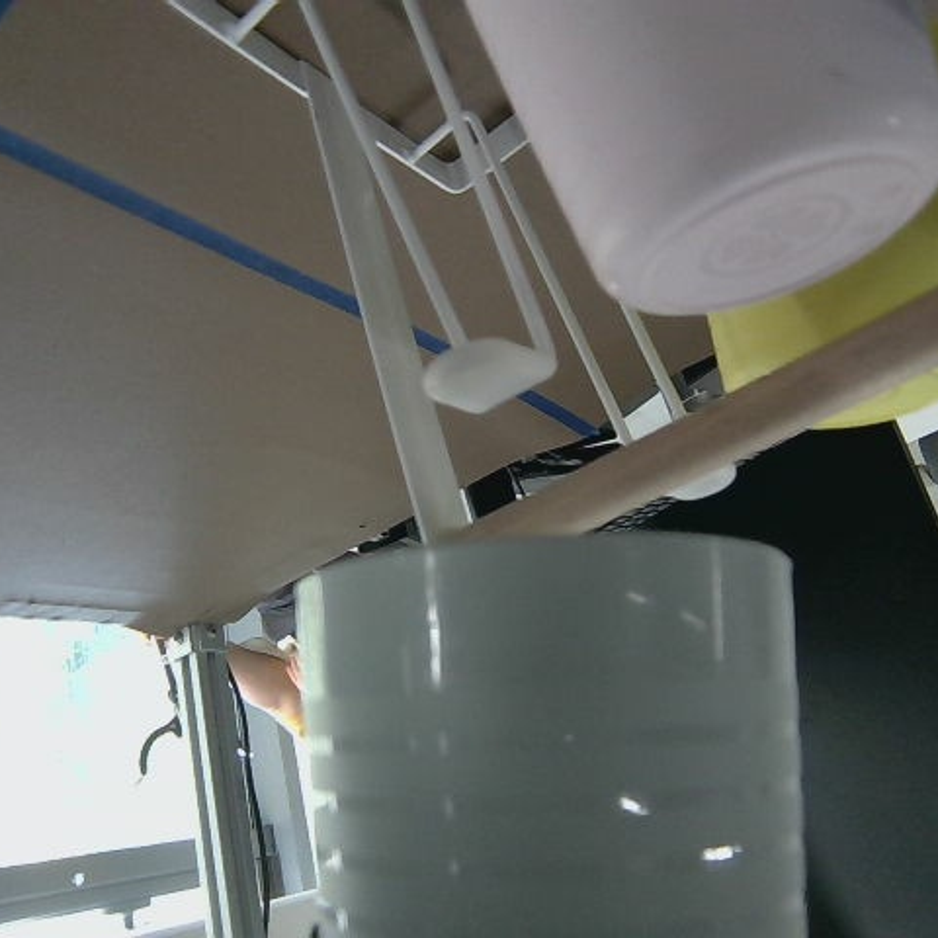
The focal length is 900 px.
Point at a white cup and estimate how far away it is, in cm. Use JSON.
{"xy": [554, 724], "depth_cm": 9.3}
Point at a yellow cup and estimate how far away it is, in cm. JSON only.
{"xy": [757, 337], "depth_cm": 22.2}
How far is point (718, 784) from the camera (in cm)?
9.7
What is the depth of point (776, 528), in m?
0.61
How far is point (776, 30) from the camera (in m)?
0.12
